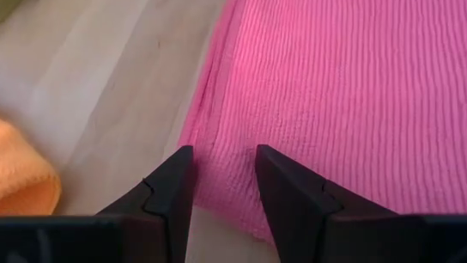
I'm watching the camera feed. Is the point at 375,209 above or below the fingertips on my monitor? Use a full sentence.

The point at 375,209 appears below the fingertips in the image.

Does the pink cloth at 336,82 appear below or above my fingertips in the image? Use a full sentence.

In the image, the pink cloth at 336,82 is above the fingertips.

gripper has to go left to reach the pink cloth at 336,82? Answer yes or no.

no

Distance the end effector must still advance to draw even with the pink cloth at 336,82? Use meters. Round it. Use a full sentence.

The forward offset of the pink cloth at 336,82 from the gripper's fingertips along the approach axis is 0.02 metres.

